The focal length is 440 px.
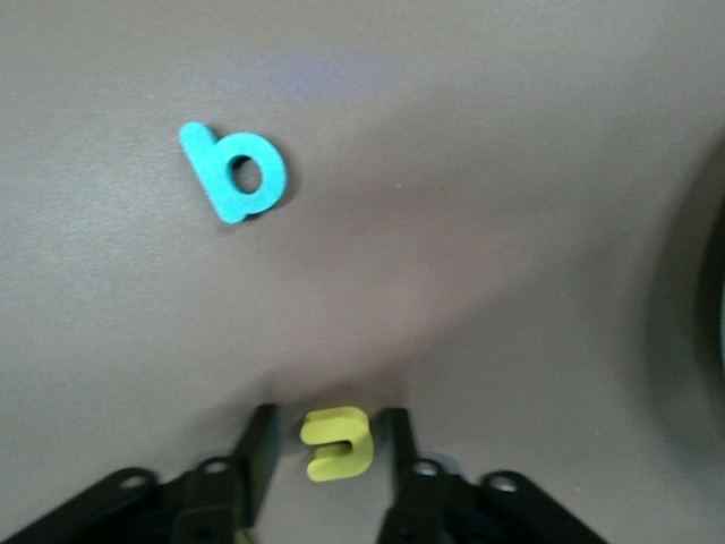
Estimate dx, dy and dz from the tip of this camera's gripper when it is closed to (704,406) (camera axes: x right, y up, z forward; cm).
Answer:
(14.0, 0.9, 0.2)

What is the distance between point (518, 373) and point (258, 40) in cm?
14.2

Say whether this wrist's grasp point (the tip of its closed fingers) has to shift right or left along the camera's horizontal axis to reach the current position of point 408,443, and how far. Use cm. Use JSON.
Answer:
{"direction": "right", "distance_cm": 2.4}

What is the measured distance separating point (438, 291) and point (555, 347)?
4.8 cm

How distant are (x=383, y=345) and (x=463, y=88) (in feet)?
0.292

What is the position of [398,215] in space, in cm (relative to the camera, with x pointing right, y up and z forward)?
(1.1, 1.9, 14.6)

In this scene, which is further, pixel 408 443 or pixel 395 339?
pixel 395 339

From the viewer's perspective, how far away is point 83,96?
0.133 meters

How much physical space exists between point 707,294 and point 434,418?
10.9 centimetres

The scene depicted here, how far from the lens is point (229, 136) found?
0.427 feet

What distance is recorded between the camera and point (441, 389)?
0.159m

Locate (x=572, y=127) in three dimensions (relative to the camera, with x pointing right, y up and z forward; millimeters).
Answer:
(68, 48, 144)

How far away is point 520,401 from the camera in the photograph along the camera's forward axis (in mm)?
161

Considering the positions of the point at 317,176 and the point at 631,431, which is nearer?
the point at 317,176

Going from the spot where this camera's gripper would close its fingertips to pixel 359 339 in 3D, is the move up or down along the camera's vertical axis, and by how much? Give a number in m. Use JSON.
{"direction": "up", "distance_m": 0.037}

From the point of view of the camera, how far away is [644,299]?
15.6cm

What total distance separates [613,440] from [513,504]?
0.091 m

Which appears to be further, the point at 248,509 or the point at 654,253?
the point at 654,253

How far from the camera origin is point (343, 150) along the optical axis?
0.462 ft

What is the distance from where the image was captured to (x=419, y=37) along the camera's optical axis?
0.445 ft

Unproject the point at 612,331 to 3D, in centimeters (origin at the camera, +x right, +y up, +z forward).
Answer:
(9.0, -2.1, 15.8)

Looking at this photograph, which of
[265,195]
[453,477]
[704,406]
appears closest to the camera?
[453,477]

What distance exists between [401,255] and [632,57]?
3.87 inches

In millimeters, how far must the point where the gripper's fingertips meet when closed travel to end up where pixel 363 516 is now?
35

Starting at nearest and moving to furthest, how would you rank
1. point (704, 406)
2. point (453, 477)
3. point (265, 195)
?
point (453, 477)
point (265, 195)
point (704, 406)

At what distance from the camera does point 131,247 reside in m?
0.143

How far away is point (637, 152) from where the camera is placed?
14.6cm
